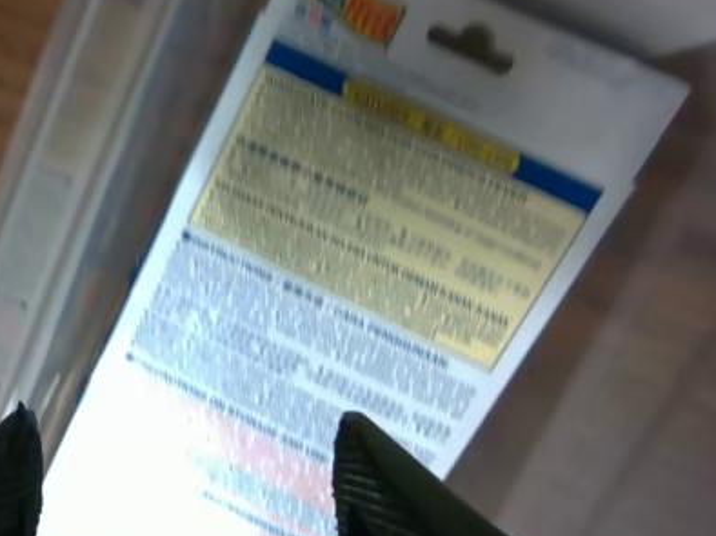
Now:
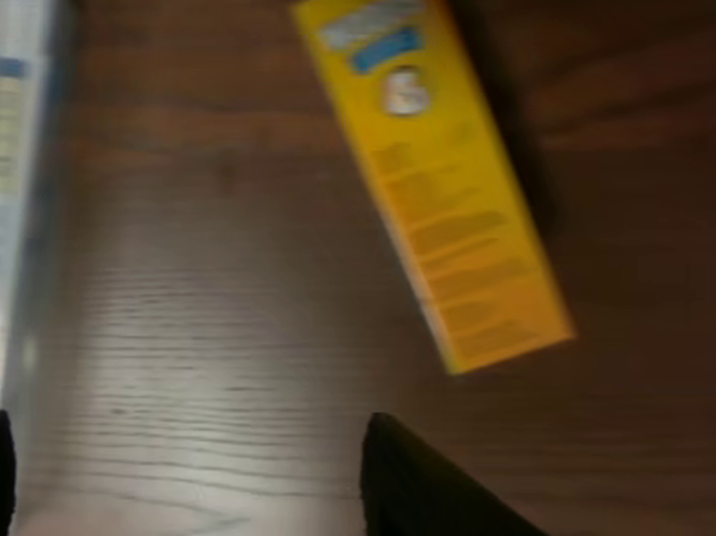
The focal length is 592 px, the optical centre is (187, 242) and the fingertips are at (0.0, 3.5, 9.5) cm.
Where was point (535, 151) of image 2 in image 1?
out of view
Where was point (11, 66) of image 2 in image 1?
[572, 186]
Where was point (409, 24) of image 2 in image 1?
out of view
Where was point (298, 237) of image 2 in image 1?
out of view
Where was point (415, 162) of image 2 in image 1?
out of view
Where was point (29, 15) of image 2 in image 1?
[636, 116]
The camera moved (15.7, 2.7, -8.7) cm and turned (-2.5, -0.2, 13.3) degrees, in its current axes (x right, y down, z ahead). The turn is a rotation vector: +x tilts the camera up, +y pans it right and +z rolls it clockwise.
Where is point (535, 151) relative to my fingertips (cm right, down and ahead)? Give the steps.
In image 1: out of view, so can't triangulate
Estimated depth ≈ 24.2 cm
Right of the camera ≈ 14.4 cm
Down from the camera ≈ -3.7 cm
From the fingertips = (right, down, depth) - fingertips = (14.4, -3.7, 24.2) - (0.0, 3.5, 9.5) = (14.4, -7.2, 14.7) cm
Between the fingers? no
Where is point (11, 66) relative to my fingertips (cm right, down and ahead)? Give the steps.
In image 1: (572, 186)
Lens distortion: small
Corrected for the turn = (572, 186) rotated by (2.5, 0.2, -13.3) degrees = (552, 71)
Disparity in x = 552 - 11 = 541 px
Pixels from centre = 552 - 187 = 365 px
Depth = (focal length × move right - pixels from centre × move ahead) / disparity = (592 × 15.7 - 365 × (-8.7)) / 541 = (9294.4 - (-3175.5)) / 541 = 12469.9 / 541 = 23.0 cm
Right of the camera = (x - centre x) × depth / focal length = (11 - 187) × 23.0 / 592 = -6.8 cm
Down from the camera = (y - centre y) × depth / focal length = (66 - 242) × 23.0 / 592 = -6.8 cm
From the fingertips = (right, down, depth) - fingertips = (-6.8, -6.8, 23.0) - (0.0, 3.5, 9.5) = (-6.8, -10.3, 13.5) cm
Between the fingers? no
